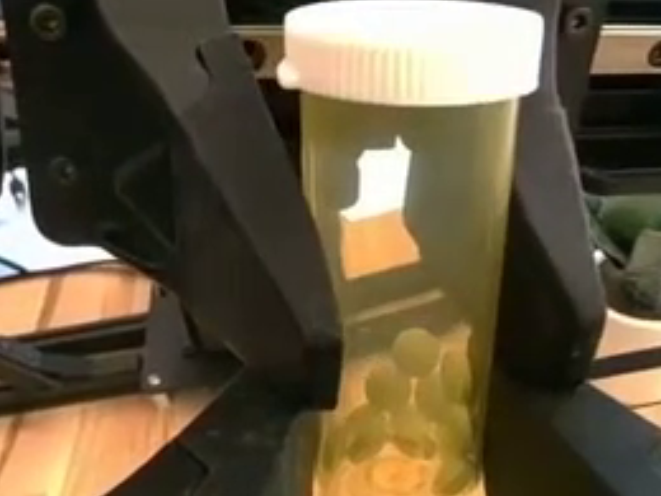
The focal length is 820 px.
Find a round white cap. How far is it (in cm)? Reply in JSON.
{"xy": [374, 49], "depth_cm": 7.8}
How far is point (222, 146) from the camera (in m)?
0.097
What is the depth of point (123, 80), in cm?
11.0
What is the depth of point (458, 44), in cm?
7.7
